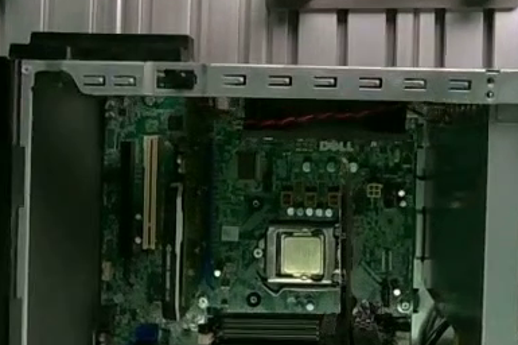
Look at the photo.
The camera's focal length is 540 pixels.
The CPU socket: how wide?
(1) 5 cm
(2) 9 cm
1
